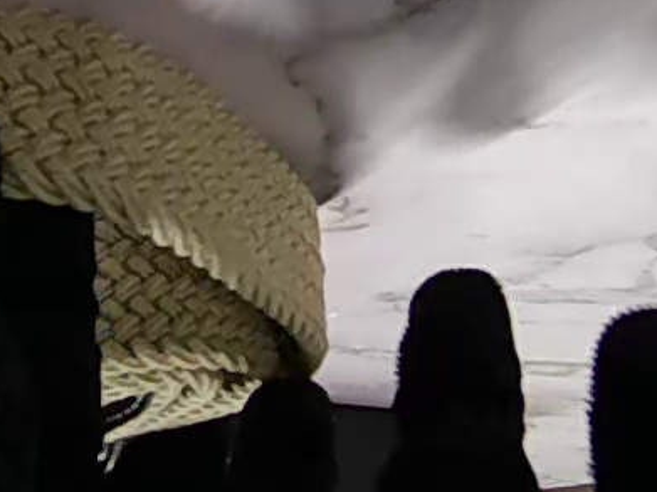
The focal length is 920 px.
The surface at <115, 183> appears at a camera distance of 11.7 cm.
From the lens, the surface at <461, 469> is about 13.3 cm away.
Of the surface at <451, 126> and the surface at <336, 254>, the camera is farther from the surface at <336, 254>.
The surface at <651, 133> has a depth from the camera of 16.8 cm.
The surface at <126, 126> lies at roughly 12.2 cm from the camera.
The camera is separated from the surface at <446, 76> by 14.7 cm.
